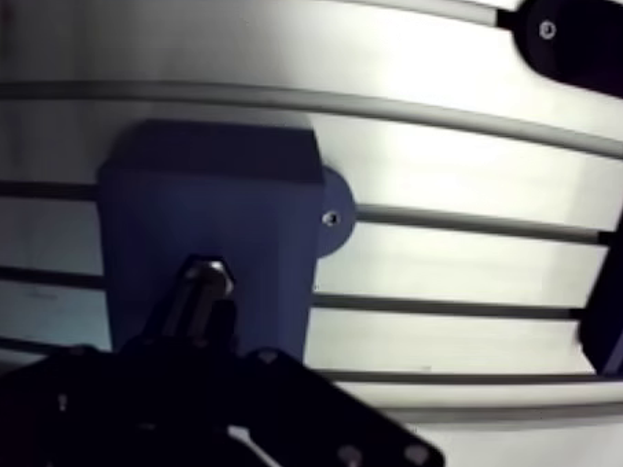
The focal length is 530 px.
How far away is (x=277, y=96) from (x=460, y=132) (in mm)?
84

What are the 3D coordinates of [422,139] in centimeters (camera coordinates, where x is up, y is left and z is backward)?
(4.3, -5.0, -23.2)

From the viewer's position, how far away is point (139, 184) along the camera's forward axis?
0.161 metres

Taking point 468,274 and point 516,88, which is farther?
point 468,274

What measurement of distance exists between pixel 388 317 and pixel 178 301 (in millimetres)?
144

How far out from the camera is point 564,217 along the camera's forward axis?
25.2 cm

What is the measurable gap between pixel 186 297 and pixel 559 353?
0.239 meters

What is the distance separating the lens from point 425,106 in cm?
23.3

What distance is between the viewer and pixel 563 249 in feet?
0.857

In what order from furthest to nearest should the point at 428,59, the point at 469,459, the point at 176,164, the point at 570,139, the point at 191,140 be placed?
the point at 469,459
the point at 570,139
the point at 428,59
the point at 191,140
the point at 176,164

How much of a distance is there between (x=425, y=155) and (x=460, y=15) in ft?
0.220

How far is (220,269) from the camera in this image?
17.2cm

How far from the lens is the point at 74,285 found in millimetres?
259

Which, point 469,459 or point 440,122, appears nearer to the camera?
point 440,122

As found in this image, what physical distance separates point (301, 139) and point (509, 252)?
0.413ft

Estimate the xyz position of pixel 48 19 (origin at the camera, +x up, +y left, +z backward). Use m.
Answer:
(0.096, 0.115, -0.198)

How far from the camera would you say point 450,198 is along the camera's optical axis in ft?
0.805

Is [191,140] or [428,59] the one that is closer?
[191,140]

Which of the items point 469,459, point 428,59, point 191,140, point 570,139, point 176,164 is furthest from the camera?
point 469,459

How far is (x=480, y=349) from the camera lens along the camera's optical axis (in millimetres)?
287

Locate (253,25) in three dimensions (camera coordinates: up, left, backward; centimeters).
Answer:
(8.7, 2.4, -20.8)

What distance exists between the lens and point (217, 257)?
0.173 meters

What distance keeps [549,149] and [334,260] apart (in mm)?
120
